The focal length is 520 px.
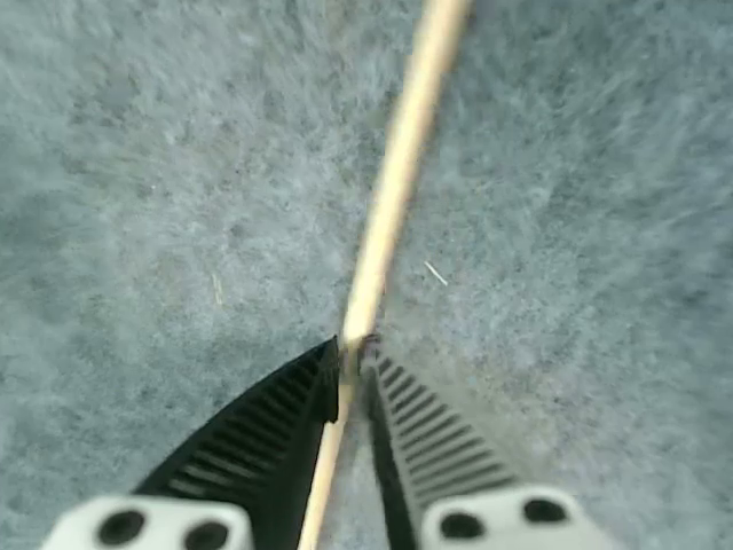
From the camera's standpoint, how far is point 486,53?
3.87 inches

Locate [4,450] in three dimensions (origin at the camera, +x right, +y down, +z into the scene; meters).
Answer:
(-0.103, 0.050, 0.147)

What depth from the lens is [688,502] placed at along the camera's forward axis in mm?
129

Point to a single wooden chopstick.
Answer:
(395, 182)

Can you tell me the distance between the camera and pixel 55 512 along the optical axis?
0.505 feet

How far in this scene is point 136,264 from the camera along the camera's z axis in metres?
0.122

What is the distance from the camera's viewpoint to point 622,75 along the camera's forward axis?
0.097m

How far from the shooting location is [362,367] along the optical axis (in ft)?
0.382

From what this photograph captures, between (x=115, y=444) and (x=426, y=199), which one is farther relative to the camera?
(x=115, y=444)

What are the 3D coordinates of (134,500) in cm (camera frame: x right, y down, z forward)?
(-3.4, 3.3, 7.5)

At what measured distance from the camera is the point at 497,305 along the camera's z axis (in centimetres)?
11.6

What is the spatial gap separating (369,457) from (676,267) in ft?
0.276

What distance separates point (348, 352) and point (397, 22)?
72mm

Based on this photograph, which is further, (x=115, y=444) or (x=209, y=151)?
(x=115, y=444)

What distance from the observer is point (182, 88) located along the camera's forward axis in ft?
0.350

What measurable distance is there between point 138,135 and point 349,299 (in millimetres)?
58

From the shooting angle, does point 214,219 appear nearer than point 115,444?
Yes

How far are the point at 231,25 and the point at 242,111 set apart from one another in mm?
16
